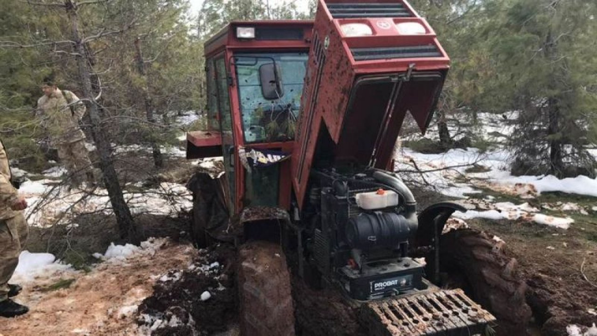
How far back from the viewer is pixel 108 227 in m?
6.47

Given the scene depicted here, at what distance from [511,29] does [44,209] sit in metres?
9.23

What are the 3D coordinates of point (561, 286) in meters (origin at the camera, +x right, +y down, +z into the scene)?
(2.51, 1.13, 4.42)

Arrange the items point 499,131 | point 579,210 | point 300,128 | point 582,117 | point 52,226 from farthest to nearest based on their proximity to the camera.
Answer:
1. point 499,131
2. point 582,117
3. point 579,210
4. point 52,226
5. point 300,128

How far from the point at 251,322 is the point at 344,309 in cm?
86

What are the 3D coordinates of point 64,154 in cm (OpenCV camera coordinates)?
(-349, -21, 691)

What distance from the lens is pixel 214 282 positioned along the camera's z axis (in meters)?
4.91

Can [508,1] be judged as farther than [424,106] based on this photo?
Yes

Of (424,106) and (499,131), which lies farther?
(499,131)

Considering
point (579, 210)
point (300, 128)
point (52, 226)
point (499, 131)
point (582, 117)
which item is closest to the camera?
point (300, 128)

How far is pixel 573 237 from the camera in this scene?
620 cm

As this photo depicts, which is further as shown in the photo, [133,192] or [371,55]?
[133,192]

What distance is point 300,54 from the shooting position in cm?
473

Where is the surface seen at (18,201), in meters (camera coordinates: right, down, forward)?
(-2.79, 0.34, 4.62)

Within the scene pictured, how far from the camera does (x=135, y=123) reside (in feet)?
21.0

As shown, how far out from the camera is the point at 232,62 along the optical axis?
4.44 meters

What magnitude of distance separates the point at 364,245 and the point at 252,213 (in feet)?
3.49

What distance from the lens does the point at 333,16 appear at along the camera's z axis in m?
3.39

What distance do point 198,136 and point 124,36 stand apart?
262 cm

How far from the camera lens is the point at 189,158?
246 inches

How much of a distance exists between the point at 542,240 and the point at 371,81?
14.3 feet

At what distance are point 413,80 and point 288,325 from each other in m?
1.94

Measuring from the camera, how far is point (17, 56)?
840cm
